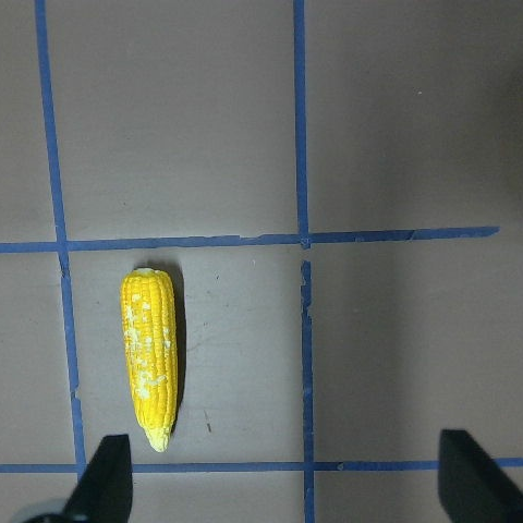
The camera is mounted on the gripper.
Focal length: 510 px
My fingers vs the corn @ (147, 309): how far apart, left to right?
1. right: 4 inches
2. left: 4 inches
2
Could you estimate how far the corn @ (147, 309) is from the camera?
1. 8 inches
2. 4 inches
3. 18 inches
3
